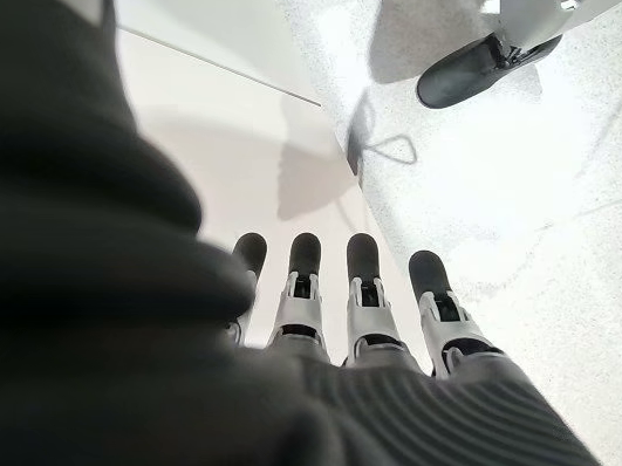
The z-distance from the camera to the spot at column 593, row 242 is 495 millimeters.
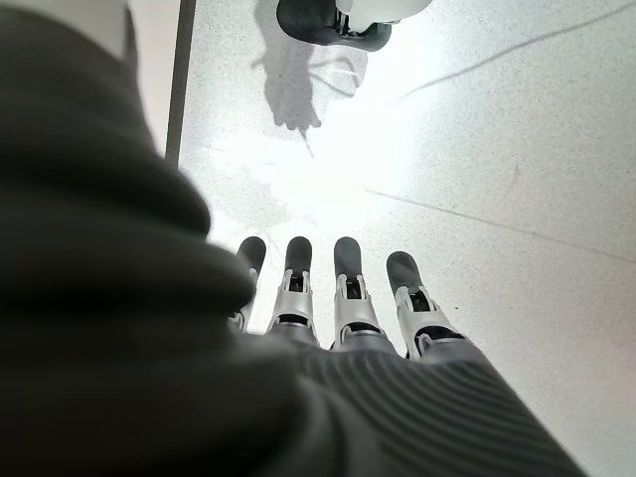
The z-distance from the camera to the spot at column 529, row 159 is 529 millimeters.
